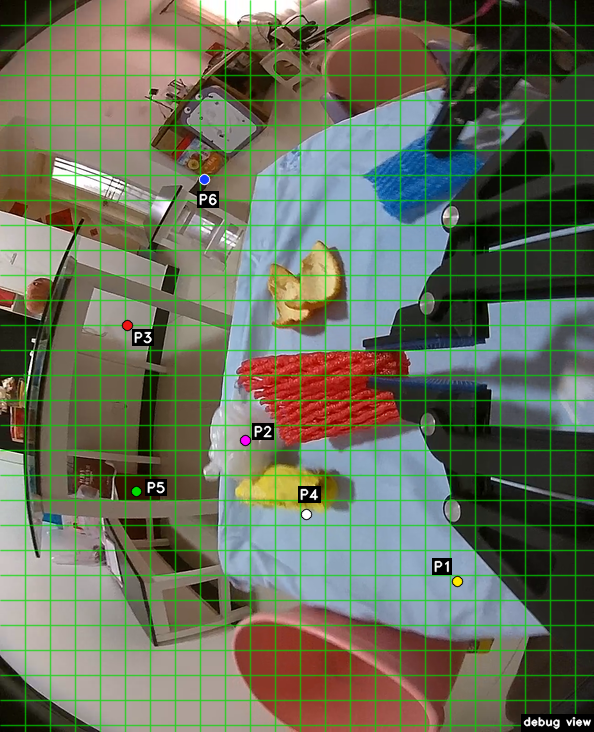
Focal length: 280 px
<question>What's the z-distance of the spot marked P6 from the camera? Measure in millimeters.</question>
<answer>2229 millimetres</answer>
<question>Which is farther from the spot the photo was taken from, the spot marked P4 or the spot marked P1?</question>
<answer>The spot marked P4</answer>
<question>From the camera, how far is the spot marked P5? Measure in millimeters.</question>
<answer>1387 millimetres</answer>
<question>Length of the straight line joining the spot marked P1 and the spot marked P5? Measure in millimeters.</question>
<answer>1810 millimetres</answer>
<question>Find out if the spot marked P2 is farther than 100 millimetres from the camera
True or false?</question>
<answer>True</answer>
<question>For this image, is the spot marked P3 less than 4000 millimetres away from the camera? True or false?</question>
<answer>True</answer>
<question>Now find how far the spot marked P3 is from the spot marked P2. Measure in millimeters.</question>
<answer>1881 millimetres</answer>
